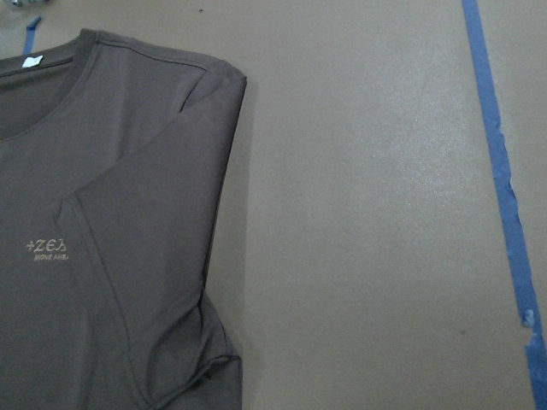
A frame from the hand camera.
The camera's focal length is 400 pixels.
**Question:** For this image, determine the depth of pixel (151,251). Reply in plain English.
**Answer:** Looks like 0.276 meters.

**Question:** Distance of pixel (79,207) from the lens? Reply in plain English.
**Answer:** It's 0.303 meters away.

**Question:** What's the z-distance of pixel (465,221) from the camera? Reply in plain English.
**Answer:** The depth is 0.235 meters.

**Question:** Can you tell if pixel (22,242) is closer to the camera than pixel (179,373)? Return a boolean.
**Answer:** False

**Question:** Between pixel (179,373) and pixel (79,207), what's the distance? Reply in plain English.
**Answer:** 0.151 meters

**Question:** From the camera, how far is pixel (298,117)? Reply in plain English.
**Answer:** It's roughly 0.289 meters from the lens.

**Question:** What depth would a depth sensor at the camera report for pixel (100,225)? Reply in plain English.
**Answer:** Roughly 0.293 meters from the viewpoint.

